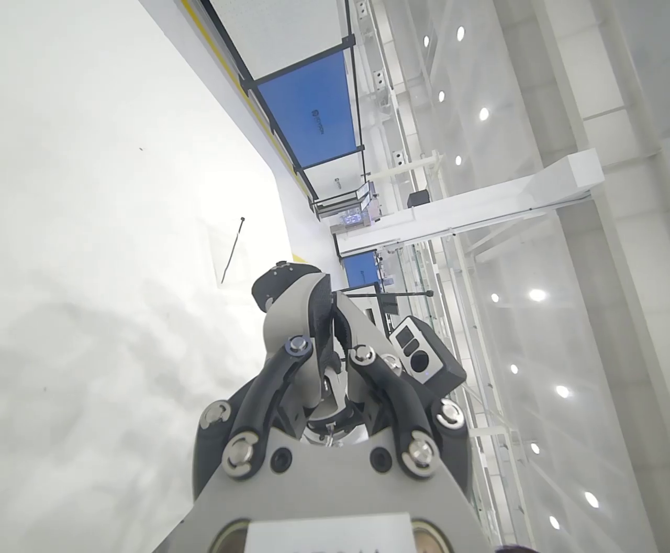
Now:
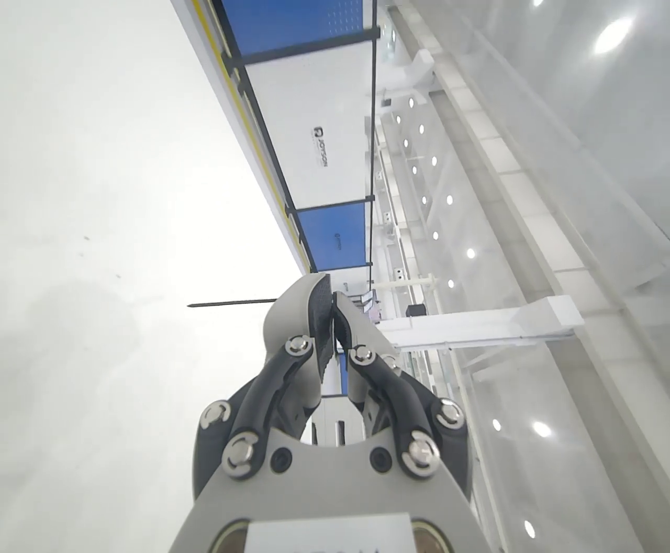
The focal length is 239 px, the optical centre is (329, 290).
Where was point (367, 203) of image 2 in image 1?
[346, 52]
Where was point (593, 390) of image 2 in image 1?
[599, 255]
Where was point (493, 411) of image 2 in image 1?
[493, 286]
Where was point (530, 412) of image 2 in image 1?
[528, 281]
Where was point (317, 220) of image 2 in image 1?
[287, 92]
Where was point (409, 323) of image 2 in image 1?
[411, 215]
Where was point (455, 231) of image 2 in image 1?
[465, 86]
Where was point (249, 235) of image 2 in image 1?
[130, 67]
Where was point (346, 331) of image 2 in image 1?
on the gripper
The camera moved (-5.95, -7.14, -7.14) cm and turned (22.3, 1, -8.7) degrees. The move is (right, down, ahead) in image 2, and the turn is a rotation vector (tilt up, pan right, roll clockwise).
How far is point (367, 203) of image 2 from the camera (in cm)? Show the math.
In image 1: (346, 52)
Lens distortion: small
With the camera's turn undone = (346, 52) rotated by (-22.3, -1, 8.7) degrees = (360, 194)
Shift in y = 194 − 203 = -9 px, too small to triangulate
Depth by eye ≈ 255.6 cm
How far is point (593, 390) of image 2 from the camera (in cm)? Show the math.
In image 1: (599, 255)
Lens distortion: too large to triangulate
Depth by eye ≈ 228.8 cm
